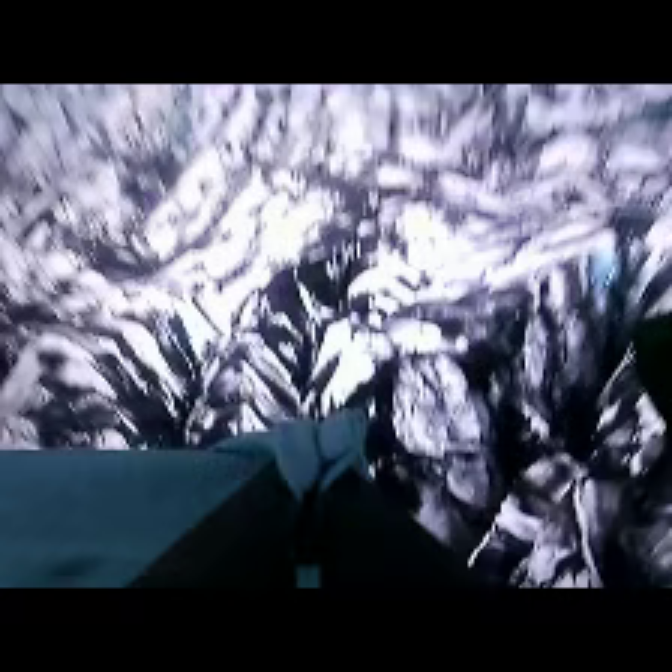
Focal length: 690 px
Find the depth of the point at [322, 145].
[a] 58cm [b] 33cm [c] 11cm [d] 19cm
a
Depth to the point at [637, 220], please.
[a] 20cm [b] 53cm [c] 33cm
b
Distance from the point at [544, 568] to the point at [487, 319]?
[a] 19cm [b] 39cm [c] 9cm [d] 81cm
a
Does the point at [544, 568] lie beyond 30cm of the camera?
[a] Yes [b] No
a
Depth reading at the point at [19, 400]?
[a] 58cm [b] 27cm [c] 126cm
a
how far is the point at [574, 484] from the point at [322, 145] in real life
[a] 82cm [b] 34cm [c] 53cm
b
